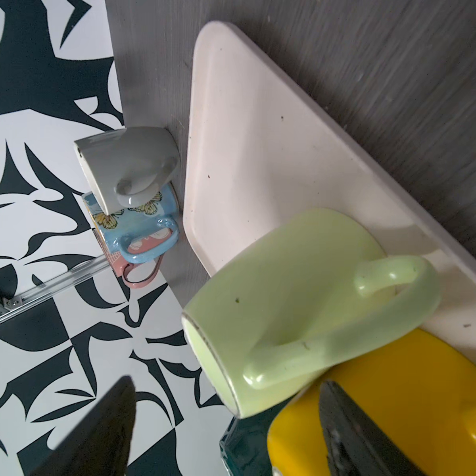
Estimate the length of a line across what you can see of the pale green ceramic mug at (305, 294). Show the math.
Real size ≈ 7.1 cm
Opposite edges: (271, 231), (342, 361)
Size in pixels = √((342 - 271)² + (361 - 231)²) = 148 px
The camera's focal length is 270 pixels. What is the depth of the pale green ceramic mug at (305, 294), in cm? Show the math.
Distance from the camera = focal length × real size / size in pixels = 270 × 7.1 / 148 = 13.0 cm
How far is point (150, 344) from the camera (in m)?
0.748
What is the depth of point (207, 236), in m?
0.356
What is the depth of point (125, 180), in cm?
28.2
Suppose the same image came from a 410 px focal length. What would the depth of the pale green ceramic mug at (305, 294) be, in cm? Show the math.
Distance from the camera = focal length × real size / size in pixels = 410 × 7.1 / 148 = 19.7 cm
